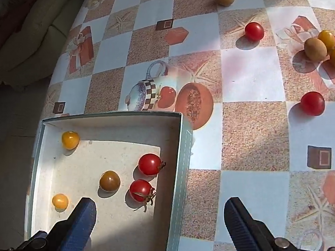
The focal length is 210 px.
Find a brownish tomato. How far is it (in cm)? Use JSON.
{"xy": [110, 181], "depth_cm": 21.1}
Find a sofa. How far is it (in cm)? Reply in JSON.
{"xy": [28, 27], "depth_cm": 72.3}
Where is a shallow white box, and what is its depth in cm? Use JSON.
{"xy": [180, 180], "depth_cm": 17.4}
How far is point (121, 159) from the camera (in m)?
0.231
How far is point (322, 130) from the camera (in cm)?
14.7
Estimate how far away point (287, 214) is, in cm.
14.9
